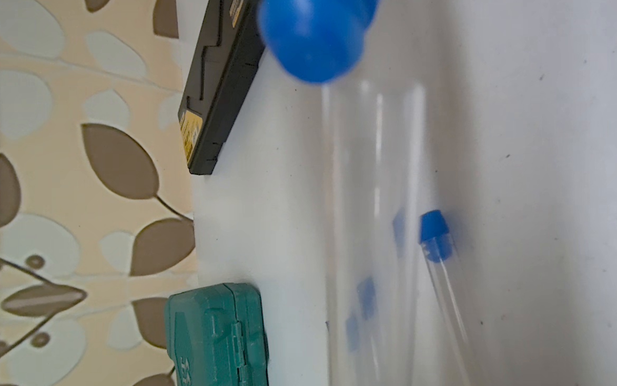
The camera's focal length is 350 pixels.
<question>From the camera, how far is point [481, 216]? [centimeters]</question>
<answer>14.2 centimeters</answer>
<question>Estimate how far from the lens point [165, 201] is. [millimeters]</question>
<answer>565 millimeters</answer>
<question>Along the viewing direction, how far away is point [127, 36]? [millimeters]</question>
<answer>586 millimeters</answer>
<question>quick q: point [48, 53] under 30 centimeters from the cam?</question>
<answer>no</answer>
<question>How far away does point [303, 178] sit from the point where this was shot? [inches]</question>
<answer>10.8 inches</answer>
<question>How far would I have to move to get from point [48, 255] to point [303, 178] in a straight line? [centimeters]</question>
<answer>38.8 centimeters</answer>
